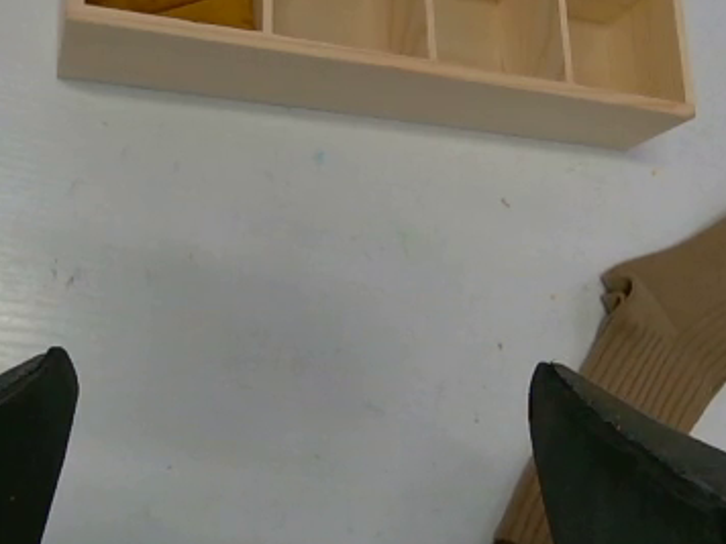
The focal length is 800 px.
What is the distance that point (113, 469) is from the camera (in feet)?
1.043

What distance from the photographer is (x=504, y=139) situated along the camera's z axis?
0.429 m

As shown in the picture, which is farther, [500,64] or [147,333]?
[500,64]

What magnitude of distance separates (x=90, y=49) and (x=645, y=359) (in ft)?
1.026

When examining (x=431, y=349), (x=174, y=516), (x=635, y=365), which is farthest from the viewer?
(x=635, y=365)

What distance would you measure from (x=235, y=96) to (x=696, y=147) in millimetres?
285

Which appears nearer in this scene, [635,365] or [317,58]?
[317,58]

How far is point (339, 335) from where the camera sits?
369mm

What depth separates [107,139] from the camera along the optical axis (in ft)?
1.124

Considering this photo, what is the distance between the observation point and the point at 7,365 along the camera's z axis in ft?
1.015

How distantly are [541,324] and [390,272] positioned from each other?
3.48 inches

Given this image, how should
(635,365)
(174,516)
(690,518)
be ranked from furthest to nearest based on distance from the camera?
(635,365), (174,516), (690,518)

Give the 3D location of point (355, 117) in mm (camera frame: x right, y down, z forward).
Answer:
(-4, -76, 394)

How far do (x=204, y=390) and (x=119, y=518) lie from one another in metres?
0.062

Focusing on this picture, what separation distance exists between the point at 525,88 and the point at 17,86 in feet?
0.741

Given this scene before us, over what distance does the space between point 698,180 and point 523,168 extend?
125 millimetres

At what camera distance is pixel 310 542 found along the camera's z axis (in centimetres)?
34.5

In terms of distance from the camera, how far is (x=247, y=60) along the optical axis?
1.091 feet

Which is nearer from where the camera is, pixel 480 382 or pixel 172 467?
pixel 172 467

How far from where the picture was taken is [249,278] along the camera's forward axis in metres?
0.357

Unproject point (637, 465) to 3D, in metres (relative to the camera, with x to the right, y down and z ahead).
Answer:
(0.034, 0.024, 0.099)

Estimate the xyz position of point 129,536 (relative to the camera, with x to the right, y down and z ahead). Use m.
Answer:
(-0.094, 0.107, 0.316)

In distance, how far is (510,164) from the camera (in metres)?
0.427
